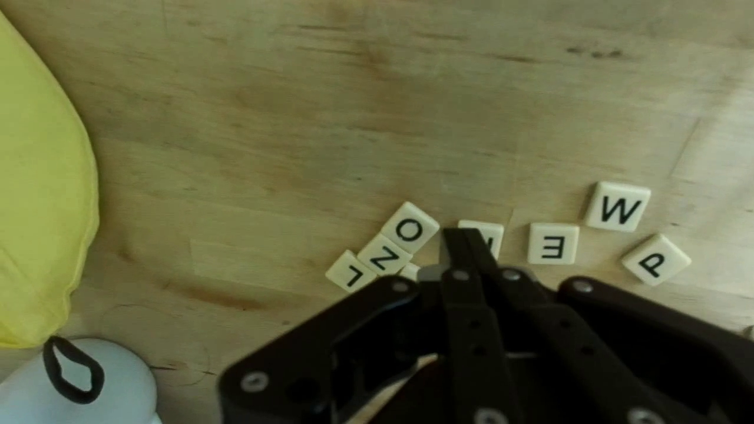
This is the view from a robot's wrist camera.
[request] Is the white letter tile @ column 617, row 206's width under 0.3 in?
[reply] Nope.
